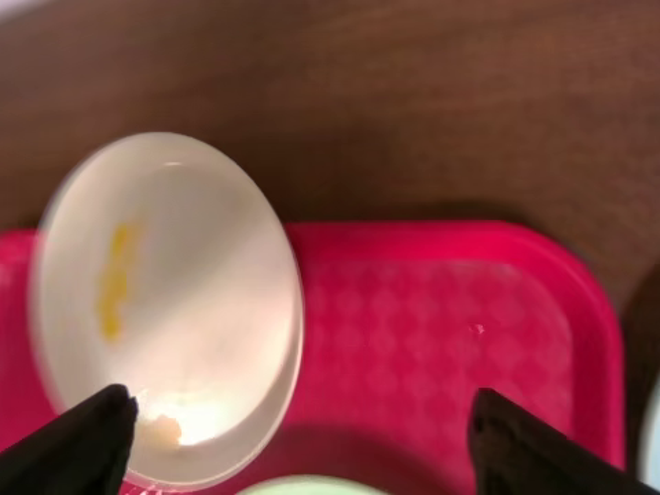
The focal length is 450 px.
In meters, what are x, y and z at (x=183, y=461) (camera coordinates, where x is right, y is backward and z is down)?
(-0.081, -0.241, 0.118)

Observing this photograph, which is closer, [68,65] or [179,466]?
[179,466]

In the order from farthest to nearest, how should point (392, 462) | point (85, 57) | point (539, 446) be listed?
point (85, 57) → point (392, 462) → point (539, 446)

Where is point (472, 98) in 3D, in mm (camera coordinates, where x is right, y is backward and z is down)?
(67, -217, -71)

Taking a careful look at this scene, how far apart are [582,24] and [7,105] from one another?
431mm

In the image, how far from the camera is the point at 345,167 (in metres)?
0.24

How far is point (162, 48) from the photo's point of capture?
0.30m

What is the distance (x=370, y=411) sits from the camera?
216 millimetres

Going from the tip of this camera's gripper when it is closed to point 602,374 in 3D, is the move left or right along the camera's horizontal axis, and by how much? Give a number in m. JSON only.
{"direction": "right", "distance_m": 0.108}

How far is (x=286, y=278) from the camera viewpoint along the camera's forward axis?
8.59 inches

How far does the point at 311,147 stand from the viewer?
9.73 inches

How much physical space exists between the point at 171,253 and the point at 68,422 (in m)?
0.19

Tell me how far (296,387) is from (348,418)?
3.1cm

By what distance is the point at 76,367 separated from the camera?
27.1 cm

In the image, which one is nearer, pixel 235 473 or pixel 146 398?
pixel 235 473

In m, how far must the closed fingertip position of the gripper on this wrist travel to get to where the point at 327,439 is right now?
0.14

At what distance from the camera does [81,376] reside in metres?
0.27

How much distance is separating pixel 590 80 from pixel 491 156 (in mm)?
50

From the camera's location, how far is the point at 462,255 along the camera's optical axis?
0.20 meters

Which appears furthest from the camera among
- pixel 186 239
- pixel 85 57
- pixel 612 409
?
pixel 85 57

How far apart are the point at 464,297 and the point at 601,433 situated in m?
0.07

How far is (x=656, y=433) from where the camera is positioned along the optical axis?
16.3cm

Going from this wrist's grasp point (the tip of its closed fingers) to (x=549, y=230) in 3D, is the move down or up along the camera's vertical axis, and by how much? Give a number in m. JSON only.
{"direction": "up", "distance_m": 0.042}

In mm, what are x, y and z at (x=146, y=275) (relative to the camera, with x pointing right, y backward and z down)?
(-111, -262, 17)

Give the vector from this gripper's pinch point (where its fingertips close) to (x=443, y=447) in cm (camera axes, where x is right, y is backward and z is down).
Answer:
(5.7, -10.7, 5.4)

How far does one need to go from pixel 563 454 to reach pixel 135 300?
25.1cm

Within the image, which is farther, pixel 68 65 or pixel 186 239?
pixel 68 65
